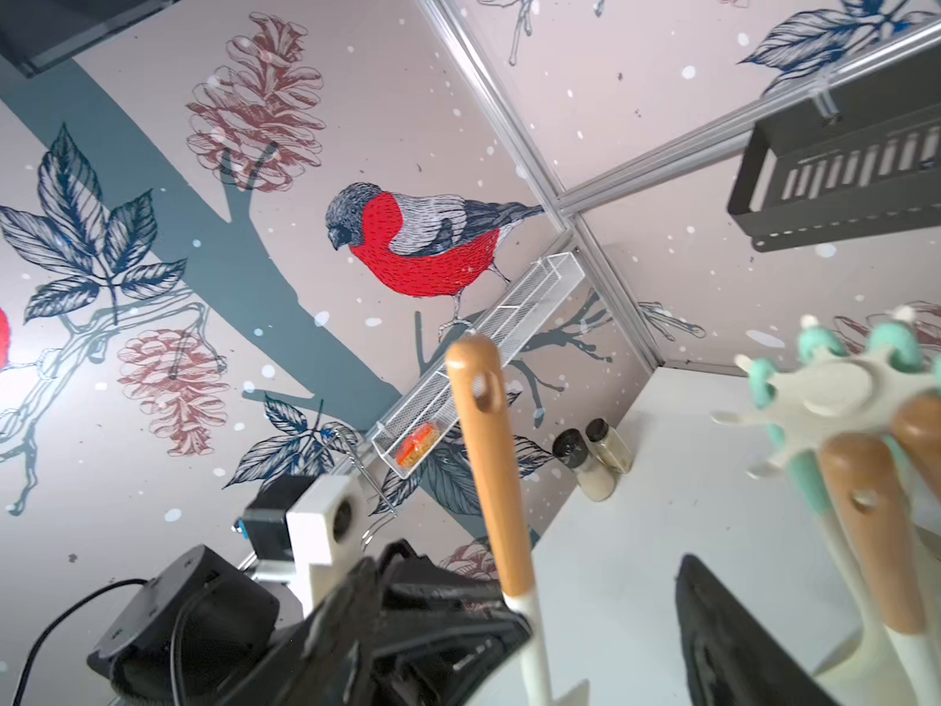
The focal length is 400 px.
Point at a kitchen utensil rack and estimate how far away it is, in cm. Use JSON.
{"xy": [895, 160], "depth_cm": 35.8}
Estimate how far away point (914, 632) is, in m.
0.190
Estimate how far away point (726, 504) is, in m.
0.598
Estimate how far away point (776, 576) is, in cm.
49.5
